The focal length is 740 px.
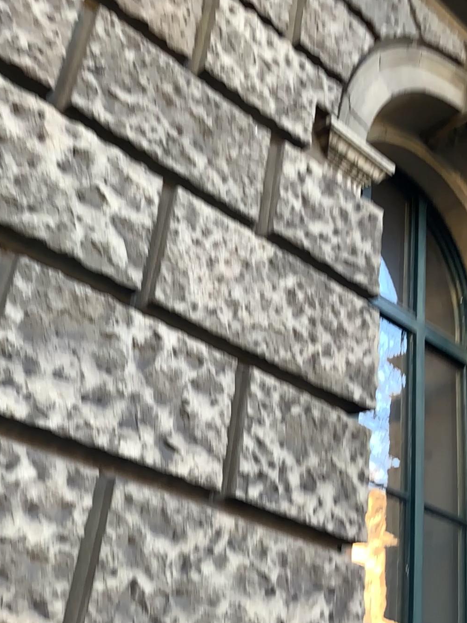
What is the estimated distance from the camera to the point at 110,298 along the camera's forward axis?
225cm

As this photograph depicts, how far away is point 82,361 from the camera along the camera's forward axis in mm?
2124

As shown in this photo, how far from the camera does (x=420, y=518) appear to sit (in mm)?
4378

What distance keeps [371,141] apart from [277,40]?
46.5 inches

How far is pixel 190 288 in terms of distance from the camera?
2.47 metres

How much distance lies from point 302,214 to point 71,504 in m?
1.50

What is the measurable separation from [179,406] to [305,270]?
0.85 m

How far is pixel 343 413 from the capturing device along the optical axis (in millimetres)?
2828

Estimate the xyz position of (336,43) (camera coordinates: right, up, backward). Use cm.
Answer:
(50, 129, -356)

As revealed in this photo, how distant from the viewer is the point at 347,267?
3.07 metres

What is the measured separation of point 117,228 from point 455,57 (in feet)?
9.82

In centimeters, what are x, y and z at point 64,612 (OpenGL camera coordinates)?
(-43, -76, -189)

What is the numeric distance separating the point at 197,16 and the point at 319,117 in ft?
2.31

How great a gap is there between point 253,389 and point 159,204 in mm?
703

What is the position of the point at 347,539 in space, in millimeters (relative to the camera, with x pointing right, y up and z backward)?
(403, -806, -2649)

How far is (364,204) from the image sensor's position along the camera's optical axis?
339 centimetres

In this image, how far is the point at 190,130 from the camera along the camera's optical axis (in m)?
2.69

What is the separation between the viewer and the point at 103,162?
2351 mm
